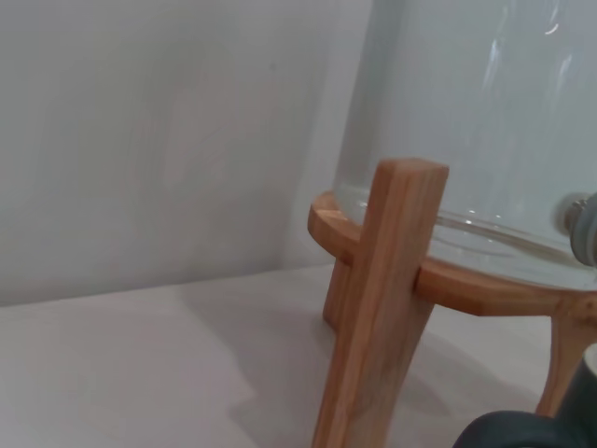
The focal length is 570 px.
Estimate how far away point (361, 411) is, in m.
0.225
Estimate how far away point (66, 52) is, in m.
0.311
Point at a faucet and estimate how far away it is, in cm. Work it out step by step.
Pixel: (584, 225)
Edge pixels: (580, 199), (580, 262)
Size in pixels = 262 - 199 = 63 px
Real size: about 2.6 cm
Distance = focal length * real size / size in pixels = 570 * 2.6 / 63 = 23.5 cm
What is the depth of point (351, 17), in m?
0.440
